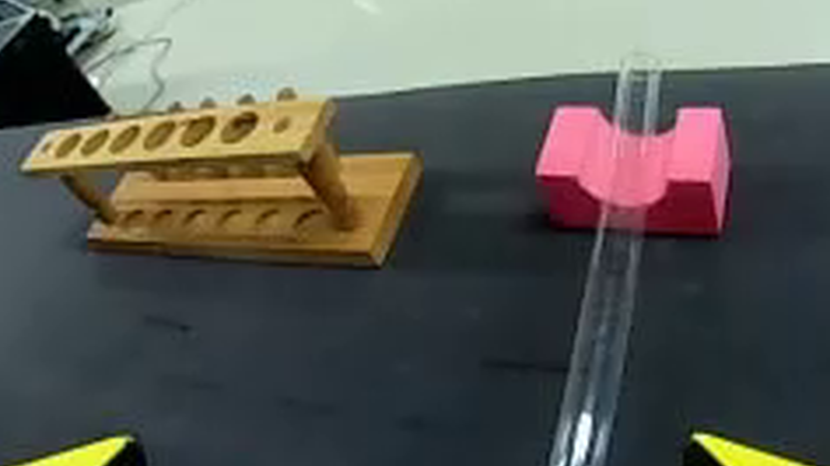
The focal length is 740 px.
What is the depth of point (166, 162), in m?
0.364
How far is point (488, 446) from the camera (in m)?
0.281
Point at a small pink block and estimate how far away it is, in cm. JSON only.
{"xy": [670, 187], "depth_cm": 29.8}
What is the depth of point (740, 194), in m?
0.318
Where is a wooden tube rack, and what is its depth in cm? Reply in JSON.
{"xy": [327, 197], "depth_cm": 36.3}
